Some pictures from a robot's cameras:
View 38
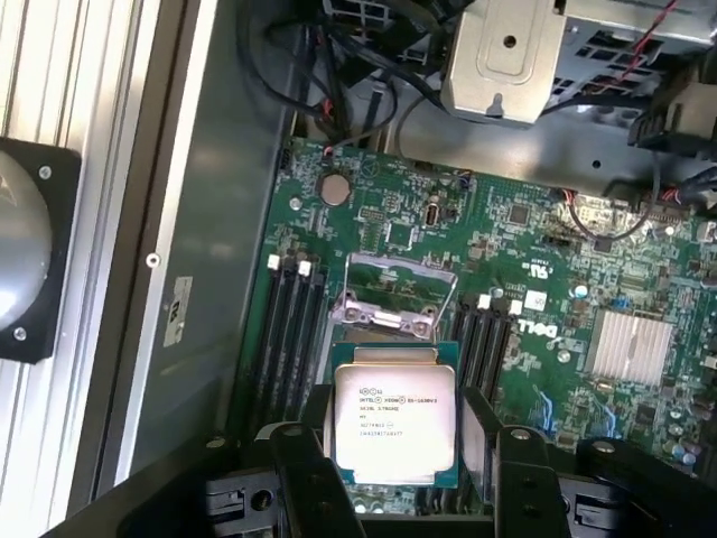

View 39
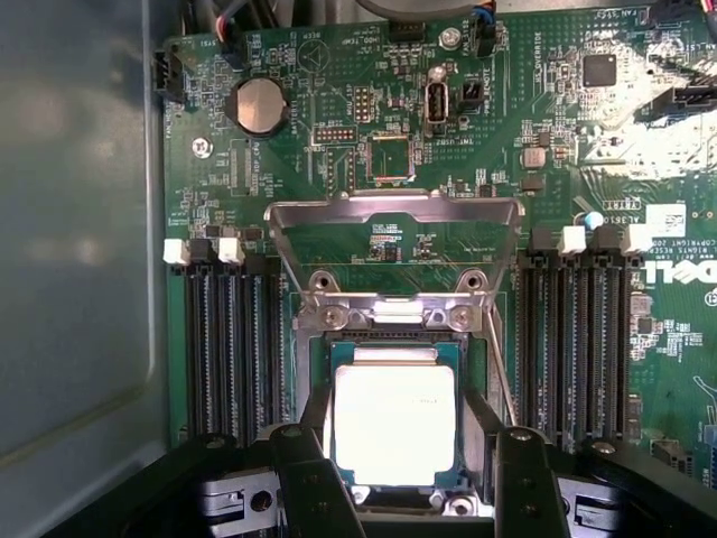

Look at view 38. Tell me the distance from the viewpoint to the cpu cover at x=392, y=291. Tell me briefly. Looks like 29.3 cm.
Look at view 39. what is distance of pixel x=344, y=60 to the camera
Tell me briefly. I'd estimate 16.2 cm.
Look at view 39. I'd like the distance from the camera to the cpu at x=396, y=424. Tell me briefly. Close to 14.3 cm.
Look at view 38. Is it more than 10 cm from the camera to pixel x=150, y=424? yes
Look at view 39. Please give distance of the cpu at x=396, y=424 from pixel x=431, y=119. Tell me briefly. roughly 10.3 cm
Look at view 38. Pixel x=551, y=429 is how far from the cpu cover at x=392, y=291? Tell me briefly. Straight line: 13.4 cm.
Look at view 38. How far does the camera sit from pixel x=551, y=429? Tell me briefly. About 27.7 cm from the camera.
